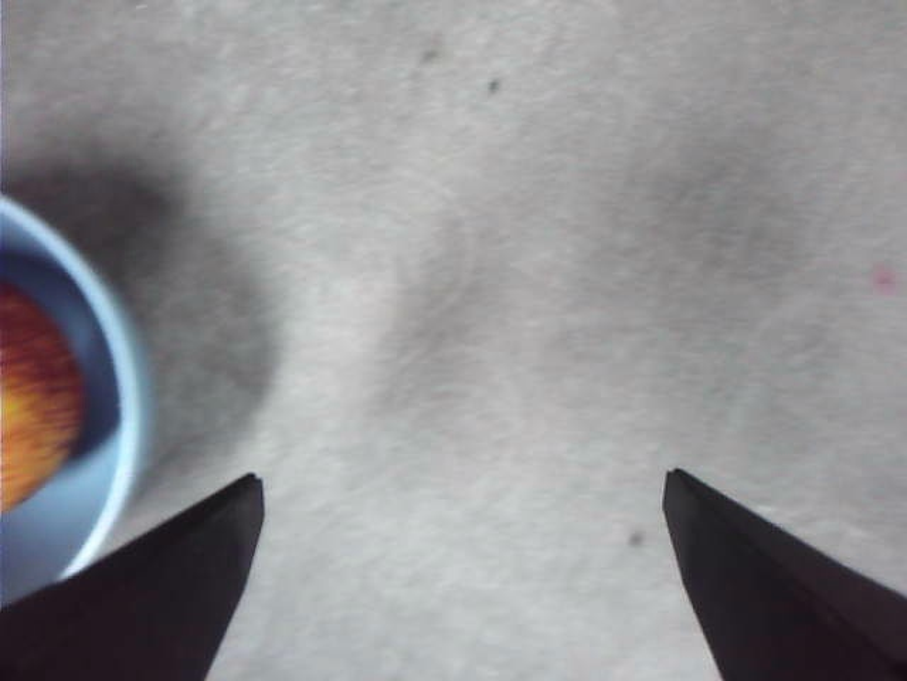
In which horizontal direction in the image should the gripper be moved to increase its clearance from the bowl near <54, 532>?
right
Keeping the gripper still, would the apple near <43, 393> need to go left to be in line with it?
no
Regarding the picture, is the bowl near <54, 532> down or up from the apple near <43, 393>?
down
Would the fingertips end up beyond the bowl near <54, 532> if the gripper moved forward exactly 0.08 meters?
yes
